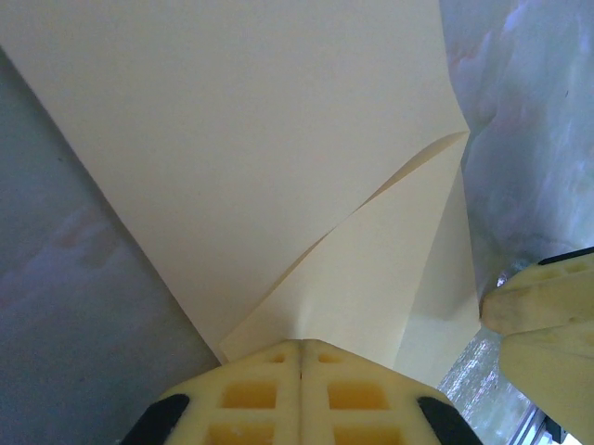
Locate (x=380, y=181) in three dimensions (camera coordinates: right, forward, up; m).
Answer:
(0.023, 0.100, 0.011)

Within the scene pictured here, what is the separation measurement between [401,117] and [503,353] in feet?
0.301

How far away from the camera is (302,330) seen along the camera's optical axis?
0.308 ft

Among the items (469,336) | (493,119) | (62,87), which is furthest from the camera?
(469,336)

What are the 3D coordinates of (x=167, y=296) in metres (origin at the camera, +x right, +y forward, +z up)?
(-0.025, 0.069, -0.014)

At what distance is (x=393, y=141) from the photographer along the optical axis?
0.100m

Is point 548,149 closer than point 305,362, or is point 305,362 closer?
point 305,362

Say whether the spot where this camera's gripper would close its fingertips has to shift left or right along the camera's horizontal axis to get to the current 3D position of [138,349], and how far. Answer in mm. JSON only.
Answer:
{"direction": "left", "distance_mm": 31}

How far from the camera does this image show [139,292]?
2.60 inches

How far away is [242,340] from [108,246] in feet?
0.122

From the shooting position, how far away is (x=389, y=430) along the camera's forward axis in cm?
5.8

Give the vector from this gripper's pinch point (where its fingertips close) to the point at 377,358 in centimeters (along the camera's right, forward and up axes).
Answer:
(2.5, 2.3, -1.5)

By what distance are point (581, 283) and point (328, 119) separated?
13.1 cm

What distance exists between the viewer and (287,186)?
0.081 metres

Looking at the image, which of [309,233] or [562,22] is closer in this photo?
[309,233]

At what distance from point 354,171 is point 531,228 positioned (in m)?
0.133

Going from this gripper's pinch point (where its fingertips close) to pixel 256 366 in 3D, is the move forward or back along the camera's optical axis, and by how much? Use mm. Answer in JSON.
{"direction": "back", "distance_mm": 20}

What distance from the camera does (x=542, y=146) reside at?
0.165 meters

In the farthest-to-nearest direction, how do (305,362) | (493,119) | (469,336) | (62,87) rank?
(469,336), (493,119), (305,362), (62,87)

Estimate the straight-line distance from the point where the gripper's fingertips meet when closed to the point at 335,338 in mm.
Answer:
13

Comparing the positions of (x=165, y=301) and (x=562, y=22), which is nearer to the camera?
(x=165, y=301)

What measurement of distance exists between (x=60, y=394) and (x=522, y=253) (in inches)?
7.54

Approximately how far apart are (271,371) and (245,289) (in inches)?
0.70

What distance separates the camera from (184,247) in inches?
2.74

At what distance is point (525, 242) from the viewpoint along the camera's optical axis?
178mm

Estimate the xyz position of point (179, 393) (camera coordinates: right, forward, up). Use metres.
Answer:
(-0.021, 0.065, -0.031)

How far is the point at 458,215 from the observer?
13.1cm
